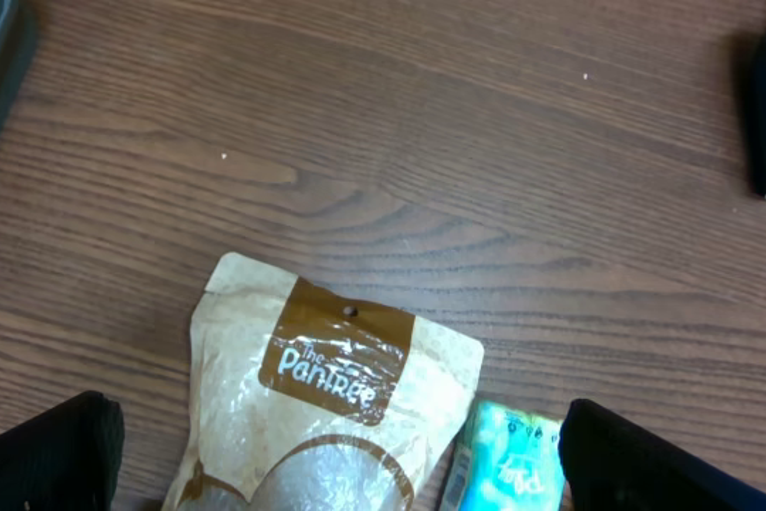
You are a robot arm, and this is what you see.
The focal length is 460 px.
If you extend the line from the small teal packet located at (508,477) through the brown Pantree pouch located at (334,381) beyond the brown Pantree pouch located at (334,381), does it keep heading right or left horizontally? -> Left.
After a vertical cut through the gripper's center, which piece, left or right, should I keep to get rid of the small teal packet located at (508,477)? -> Left.
After turning the picture upside down, would the brown Pantree pouch located at (334,381) end up nearer the top edge than the small teal packet located at (508,477)? -> No.
Viewing this photo on a small screen that starts at the top and scrolls down, which of the brown Pantree pouch located at (334,381) or the small teal packet located at (508,477) comes into view last? -> The small teal packet.
